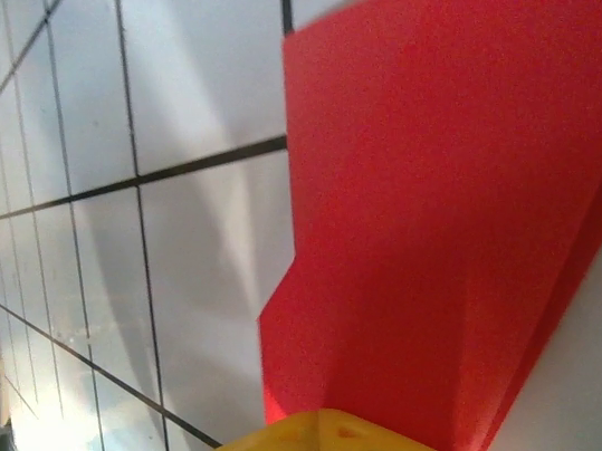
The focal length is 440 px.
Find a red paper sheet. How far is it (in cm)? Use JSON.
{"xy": [456, 127], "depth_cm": 6.9}
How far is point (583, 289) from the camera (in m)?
0.067
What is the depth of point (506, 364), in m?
0.070
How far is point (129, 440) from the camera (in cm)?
23.5
